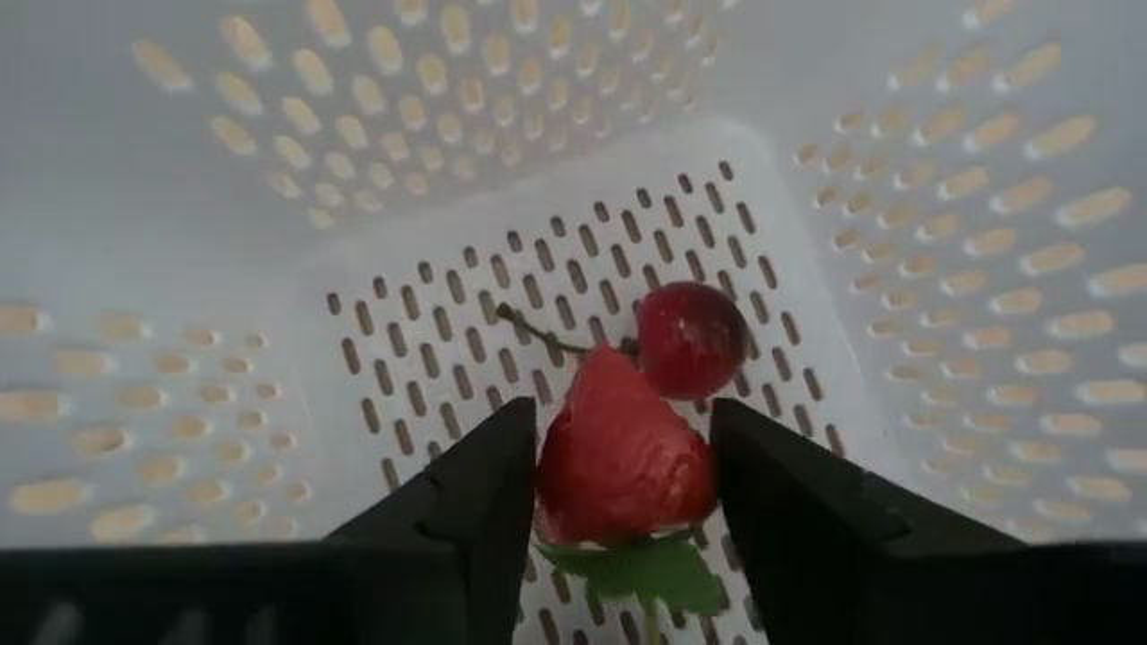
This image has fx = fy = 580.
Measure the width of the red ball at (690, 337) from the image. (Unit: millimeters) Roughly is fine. 24
